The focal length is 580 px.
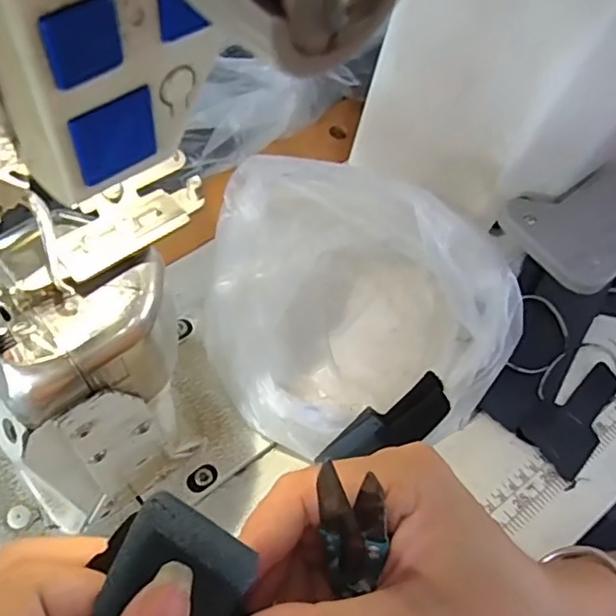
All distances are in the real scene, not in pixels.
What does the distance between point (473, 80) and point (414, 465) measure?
0.227 meters

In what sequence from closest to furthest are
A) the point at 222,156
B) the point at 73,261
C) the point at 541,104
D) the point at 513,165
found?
the point at 73,261 → the point at 541,104 → the point at 513,165 → the point at 222,156

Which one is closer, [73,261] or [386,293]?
[73,261]

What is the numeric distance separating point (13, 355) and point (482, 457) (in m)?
0.278

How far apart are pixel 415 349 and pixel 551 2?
195 mm

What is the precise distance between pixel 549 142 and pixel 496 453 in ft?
0.583

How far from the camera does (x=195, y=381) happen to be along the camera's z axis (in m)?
0.346

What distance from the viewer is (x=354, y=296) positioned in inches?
15.68

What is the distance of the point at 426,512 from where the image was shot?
6.34 inches

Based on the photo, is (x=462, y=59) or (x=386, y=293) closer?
(x=462, y=59)

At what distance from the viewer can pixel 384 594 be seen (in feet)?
0.498

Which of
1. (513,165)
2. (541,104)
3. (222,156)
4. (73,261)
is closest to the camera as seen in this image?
(73,261)

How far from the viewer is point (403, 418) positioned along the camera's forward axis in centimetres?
33.8

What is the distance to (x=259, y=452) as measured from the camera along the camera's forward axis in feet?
1.093

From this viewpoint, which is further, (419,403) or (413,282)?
(413,282)

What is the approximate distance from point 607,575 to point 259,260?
0.758ft

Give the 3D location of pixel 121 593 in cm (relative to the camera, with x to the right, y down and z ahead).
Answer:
(-4.6, 7.0, 13.2)

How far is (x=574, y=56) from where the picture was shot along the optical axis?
0.908ft

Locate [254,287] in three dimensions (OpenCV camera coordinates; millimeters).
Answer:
(-29, -9, 328)

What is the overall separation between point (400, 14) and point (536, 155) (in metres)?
0.104

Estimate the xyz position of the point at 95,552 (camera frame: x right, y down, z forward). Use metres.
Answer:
(-0.058, 0.066, 0.147)

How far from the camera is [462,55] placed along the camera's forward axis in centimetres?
31.9

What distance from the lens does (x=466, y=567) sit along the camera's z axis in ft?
0.525
